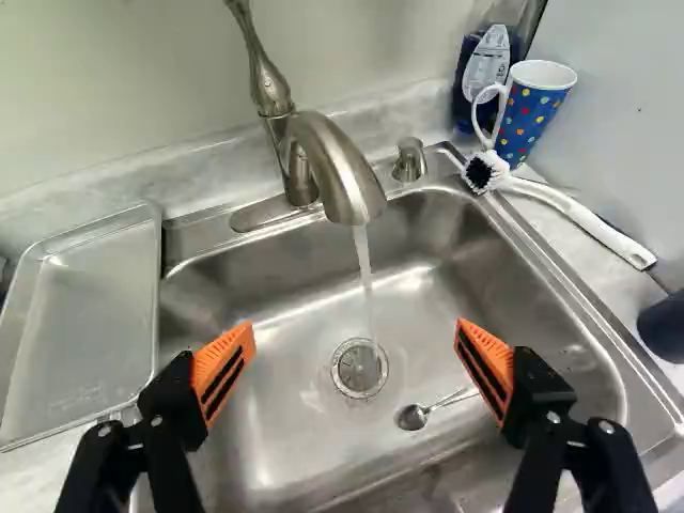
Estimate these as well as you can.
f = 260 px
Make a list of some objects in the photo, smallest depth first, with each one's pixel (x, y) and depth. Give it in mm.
- metal faucet: [315, 158]; 203 mm
- blue polka dot mug: [533, 91]; 340 mm
- blue dish soap bottle: [487, 52]; 374 mm
- white dish brush: [486, 171]; 398 mm
- stainless steel sink: [286, 438]; 449 mm
- metal spoon: [413, 417]; 453 mm
- metal sink drain: [359, 369]; 507 mm

